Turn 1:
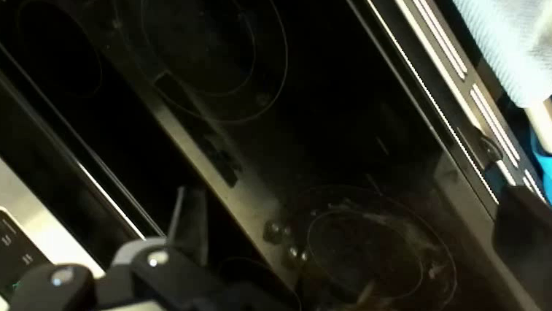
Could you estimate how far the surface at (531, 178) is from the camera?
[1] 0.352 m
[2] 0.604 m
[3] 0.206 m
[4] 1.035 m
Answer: [2] 0.604 m
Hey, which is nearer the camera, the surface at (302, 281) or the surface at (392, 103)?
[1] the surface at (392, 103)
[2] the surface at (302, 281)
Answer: [1] the surface at (392, 103)
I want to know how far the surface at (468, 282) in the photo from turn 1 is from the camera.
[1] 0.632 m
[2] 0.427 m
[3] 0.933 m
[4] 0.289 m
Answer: [1] 0.632 m
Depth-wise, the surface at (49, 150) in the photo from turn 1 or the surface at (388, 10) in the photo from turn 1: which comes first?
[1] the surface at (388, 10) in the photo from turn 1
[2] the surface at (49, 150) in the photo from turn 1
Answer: [1] the surface at (388, 10) in the photo from turn 1
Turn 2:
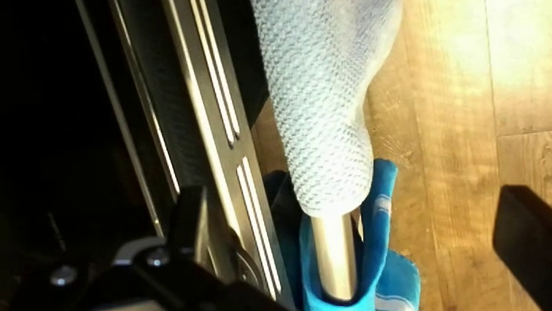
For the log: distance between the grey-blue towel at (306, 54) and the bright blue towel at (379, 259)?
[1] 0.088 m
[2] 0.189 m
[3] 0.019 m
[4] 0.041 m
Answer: [2] 0.189 m
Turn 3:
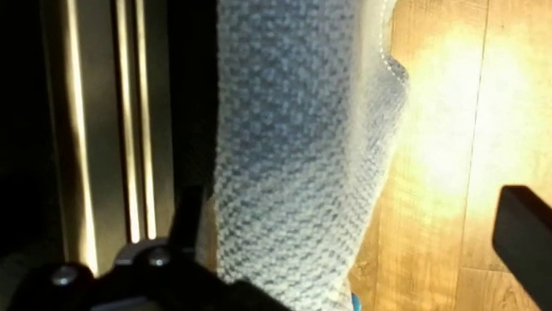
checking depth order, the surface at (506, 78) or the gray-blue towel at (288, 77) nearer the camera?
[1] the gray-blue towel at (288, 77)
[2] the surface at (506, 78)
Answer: [1] the gray-blue towel at (288, 77)
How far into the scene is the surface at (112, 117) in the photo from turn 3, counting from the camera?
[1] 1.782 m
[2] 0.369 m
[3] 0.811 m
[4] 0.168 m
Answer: [4] 0.168 m
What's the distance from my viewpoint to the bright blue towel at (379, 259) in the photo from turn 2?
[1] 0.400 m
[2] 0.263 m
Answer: [1] 0.400 m
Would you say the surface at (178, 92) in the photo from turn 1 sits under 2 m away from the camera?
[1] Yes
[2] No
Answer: [1] Yes
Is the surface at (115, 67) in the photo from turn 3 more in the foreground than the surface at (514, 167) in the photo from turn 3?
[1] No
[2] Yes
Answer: [2] Yes
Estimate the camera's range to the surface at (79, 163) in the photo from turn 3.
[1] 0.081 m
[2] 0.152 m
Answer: [2] 0.152 m
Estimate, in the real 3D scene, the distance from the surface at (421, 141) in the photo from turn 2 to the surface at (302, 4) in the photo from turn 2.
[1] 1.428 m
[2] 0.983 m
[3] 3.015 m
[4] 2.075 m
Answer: [2] 0.983 m
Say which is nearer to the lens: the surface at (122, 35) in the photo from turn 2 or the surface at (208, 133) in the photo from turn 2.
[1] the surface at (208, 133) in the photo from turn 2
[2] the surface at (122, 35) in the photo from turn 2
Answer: [2] the surface at (122, 35) in the photo from turn 2
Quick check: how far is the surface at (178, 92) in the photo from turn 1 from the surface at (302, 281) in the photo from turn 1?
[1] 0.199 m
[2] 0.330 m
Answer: [2] 0.330 m
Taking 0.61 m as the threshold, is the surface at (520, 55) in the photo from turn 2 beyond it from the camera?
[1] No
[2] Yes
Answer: [2] Yes
